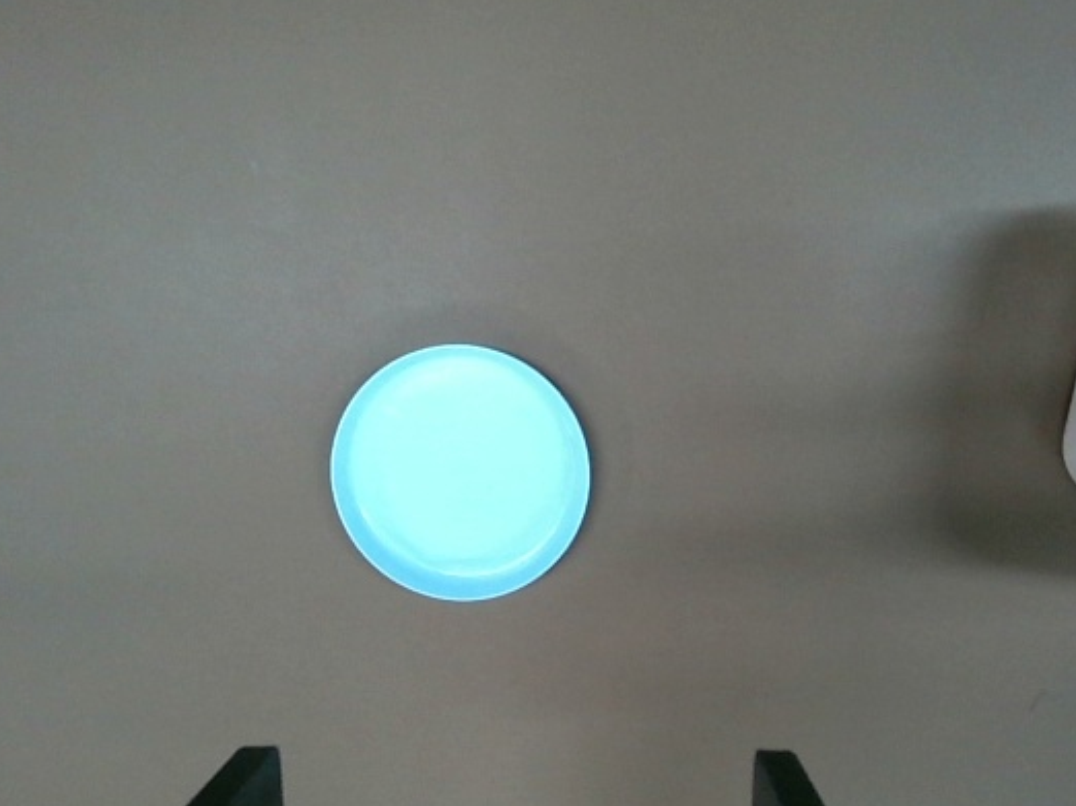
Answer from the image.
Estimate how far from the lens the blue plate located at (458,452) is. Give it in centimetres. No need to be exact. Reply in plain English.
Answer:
The camera is 58 cm from the blue plate located at (458,452).
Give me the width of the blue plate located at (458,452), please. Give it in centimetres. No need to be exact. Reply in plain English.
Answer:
Something like 19 cm.
